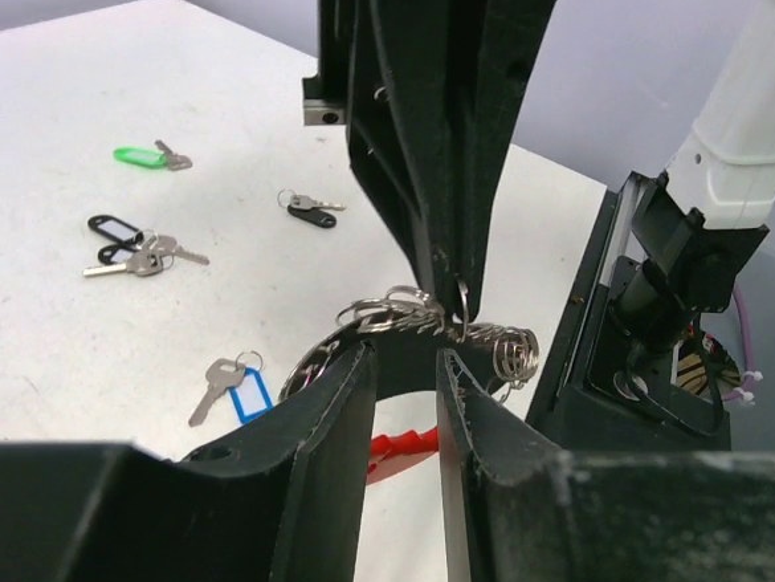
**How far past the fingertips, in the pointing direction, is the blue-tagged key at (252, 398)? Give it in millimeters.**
83

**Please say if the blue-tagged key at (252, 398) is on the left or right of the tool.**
left

